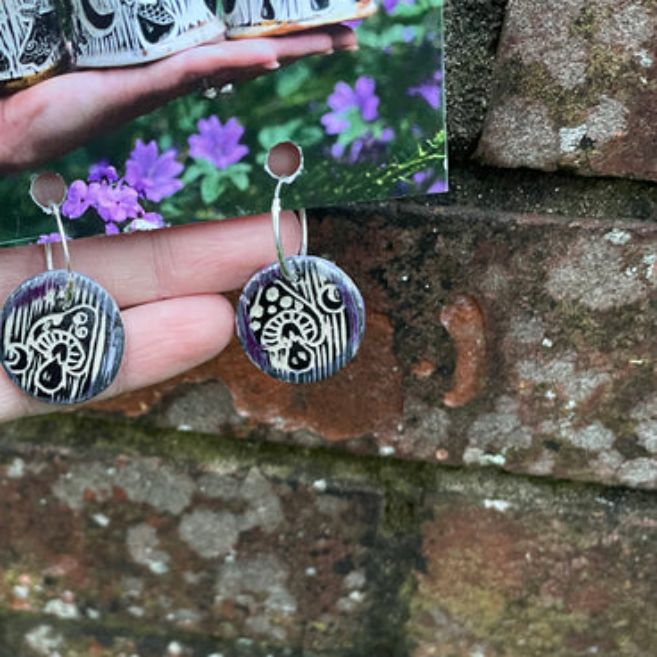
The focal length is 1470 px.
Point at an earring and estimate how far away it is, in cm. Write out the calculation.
Position in the image: (299, 300)
Edges: (281, 143), (306, 382)
Size in the image = √((306 - 281)² + (382 - 143)²) = 240 px
Real size ≈ 4.0 cm
Distance = focal length × real size / size in the image = 1470 × 4.0 / 240 = 24.5 cm
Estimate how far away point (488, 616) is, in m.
0.293
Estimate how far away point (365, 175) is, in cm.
23.5
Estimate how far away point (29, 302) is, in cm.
24.7
